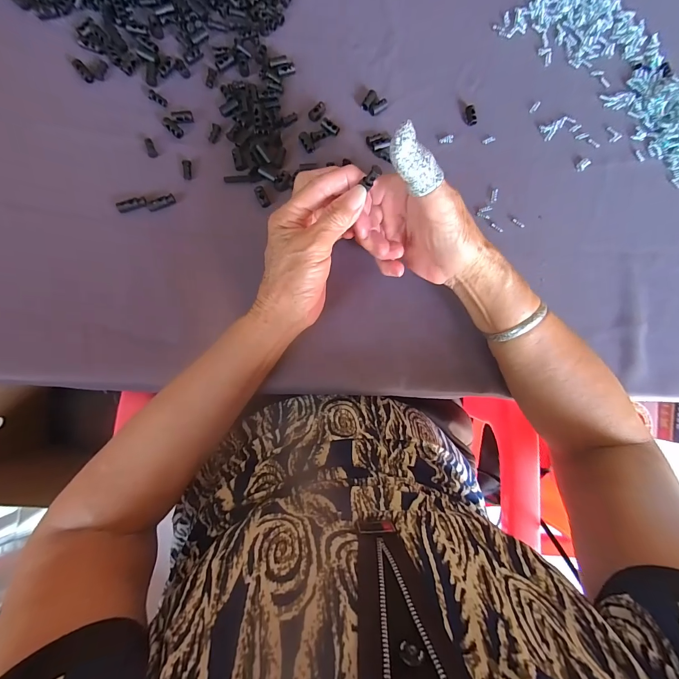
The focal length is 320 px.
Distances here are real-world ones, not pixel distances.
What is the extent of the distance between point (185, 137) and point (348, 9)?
0.220m

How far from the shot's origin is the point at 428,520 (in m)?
0.235

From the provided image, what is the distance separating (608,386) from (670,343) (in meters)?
0.171

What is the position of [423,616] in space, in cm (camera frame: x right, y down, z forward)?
(4.5, 14.6, 17.3)

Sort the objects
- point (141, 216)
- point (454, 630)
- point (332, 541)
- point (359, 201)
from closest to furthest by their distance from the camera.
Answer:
point (454, 630) → point (332, 541) → point (359, 201) → point (141, 216)

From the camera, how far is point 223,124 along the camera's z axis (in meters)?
0.313

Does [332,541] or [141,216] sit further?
[141,216]

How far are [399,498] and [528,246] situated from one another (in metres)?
0.287

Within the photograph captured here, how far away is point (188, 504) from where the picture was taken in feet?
1.073

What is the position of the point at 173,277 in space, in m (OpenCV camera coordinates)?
(-0.155, -0.058, 0.305)

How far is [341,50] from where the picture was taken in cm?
33.3

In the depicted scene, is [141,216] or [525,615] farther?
[141,216]

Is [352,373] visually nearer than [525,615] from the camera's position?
No

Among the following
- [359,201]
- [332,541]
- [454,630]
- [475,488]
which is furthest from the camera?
[475,488]

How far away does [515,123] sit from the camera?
0.345m

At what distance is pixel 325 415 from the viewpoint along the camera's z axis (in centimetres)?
31.2

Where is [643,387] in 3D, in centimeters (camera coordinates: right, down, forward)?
(33.3, 5.2, 35.2)

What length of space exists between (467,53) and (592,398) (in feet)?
1.236

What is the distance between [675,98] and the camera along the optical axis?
0.354 m

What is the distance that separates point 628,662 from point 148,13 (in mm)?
594

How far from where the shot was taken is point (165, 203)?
30.1 cm

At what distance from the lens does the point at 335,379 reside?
31.9 cm

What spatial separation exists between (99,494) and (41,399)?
2.065ft
